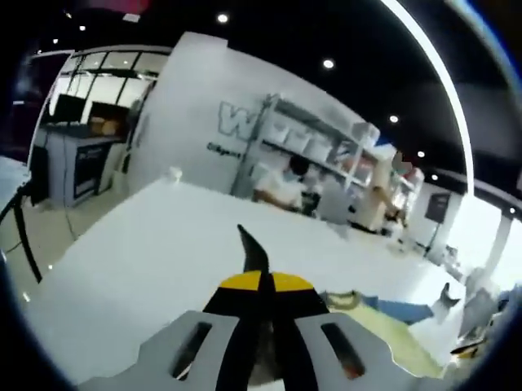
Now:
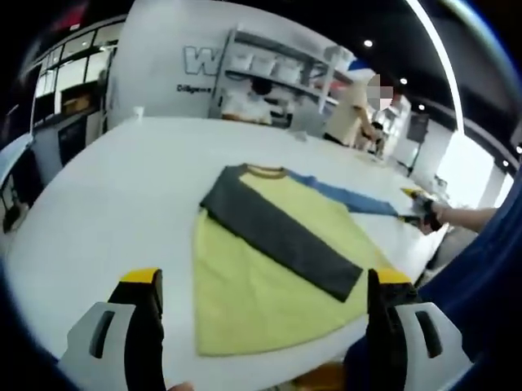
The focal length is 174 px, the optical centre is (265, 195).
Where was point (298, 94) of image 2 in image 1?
[324, 171]
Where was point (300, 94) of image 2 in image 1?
[327, 172]
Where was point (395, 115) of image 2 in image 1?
[409, 189]
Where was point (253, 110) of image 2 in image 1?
[287, 190]
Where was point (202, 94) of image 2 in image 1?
[232, 159]
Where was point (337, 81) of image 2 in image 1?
[362, 160]
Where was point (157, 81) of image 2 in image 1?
[189, 133]
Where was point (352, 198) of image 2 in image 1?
[405, 311]
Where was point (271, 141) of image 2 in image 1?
[323, 244]
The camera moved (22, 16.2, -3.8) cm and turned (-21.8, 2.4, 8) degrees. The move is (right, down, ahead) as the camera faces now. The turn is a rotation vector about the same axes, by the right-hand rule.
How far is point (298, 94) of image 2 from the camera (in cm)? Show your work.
Match in image 1: (324, 171)
Lens distortion: too large to triangulate
Depth ≈ 274.5 cm
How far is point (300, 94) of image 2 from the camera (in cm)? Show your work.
Match in image 1: (327, 172)
Lens distortion: too large to triangulate
Depth ≈ 275.9 cm
